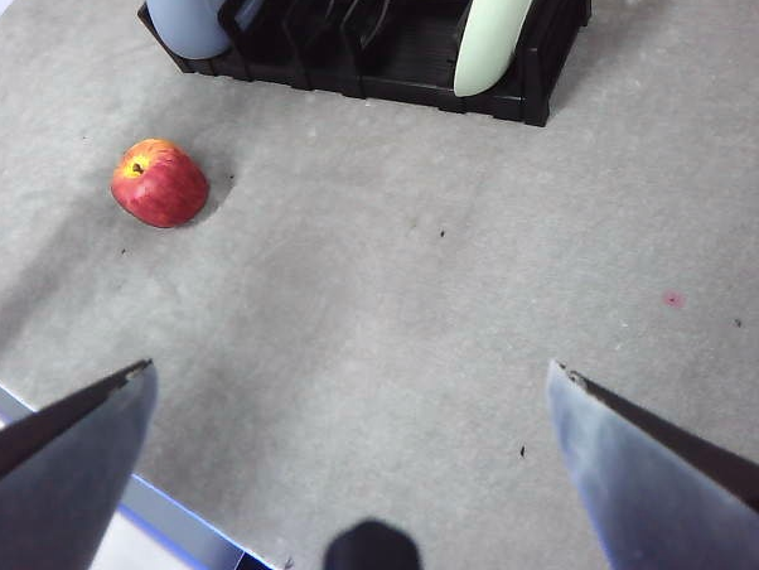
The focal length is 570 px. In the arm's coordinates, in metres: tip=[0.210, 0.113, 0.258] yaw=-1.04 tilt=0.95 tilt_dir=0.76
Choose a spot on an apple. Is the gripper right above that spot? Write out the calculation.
Apple: at (158, 184)
Going straight down, the gripper lands at: (486, 517)
Gap right in the image ~ -0.235 m
Gap up in the image ~ 0.250 m
Image right, in the arm's axes = (cos(yaw), sin(yaw)) = (cos(-1.04), sin(-1.04)) = (0.506, -0.862)
Image up, in the arm's axes = (-sin(yaw), cos(yaw)) = (0.862, 0.506)
Move = gap right * image right + gap up * image up = -0.235 * (0.506, -0.862) + 0.250 * (0.862, 0.506) = (0.097, 0.329) m
Target = tip + move = (0.210, 0.113) + (0.097, 0.329) = (0.307, 0.442) m
Distance to move = sqrt(0.097**2 + 0.329**2) = 0.343 m
Lined up (within 0.02 m)? 0.343 >= 0.02, so no
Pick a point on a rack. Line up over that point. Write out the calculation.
Rack: at (371, 40)
Going straight down, the gripper lands at: (486, 517)
Gap right in the image ~ -0.056 m
Gap up in the image ~ 0.384 m
Image right, in the arm's axes = (cos(yaw), sin(yaw)) = (cos(-1.04), sin(-1.04)) = (0.506, -0.862)
Image up, in the arm's axes = (-sin(yaw), cos(yaw)) = (0.862, 0.506)
Move = gap right * image right + gap up * image up = -0.056 * (0.506, -0.862) + 0.384 * (0.862, 0.506) = (0.303, 0.243) m
Target = tip + move = (0.210, 0.113) + (0.303, 0.243) = (0.513, 0.356) m
Distance to move = sqrt(0.303**2 + 0.243**2) = 0.388 m
Lined up before moving (within 0.02 m)? 0.388 >= 0.02, so no
